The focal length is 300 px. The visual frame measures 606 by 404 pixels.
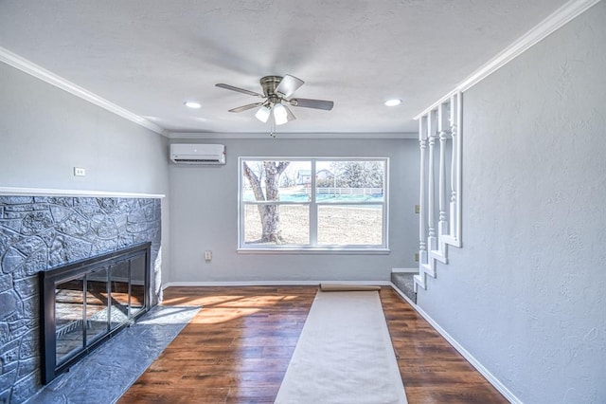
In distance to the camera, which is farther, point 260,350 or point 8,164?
point 260,350

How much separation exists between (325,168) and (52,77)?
325 centimetres

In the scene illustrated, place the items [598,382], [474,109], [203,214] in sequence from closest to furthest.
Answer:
[598,382] → [474,109] → [203,214]

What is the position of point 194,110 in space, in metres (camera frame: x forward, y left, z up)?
(3.31, 1.18, 0.99)

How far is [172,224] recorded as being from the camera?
4508 mm

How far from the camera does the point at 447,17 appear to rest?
1.60 m

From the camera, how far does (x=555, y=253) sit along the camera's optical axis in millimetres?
1642

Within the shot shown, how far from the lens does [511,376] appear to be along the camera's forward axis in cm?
198

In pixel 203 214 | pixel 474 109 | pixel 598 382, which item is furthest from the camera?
pixel 203 214

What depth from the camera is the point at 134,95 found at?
9.29ft

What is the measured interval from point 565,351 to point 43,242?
326cm

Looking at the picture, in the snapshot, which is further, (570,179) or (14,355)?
(14,355)

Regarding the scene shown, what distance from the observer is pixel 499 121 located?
2109mm

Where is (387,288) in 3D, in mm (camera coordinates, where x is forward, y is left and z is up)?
(4352, -1212, -1239)

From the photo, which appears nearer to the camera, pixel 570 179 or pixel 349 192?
pixel 570 179

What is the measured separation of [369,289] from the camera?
169 inches

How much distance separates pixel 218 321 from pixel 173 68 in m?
2.49

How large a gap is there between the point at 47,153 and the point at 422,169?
374 cm

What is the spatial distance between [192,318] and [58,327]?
1.30 meters

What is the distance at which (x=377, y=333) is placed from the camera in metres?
2.97

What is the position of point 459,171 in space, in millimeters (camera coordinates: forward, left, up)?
(2590, -1334, 262)

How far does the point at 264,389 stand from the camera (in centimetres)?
212

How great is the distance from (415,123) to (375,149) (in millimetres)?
742
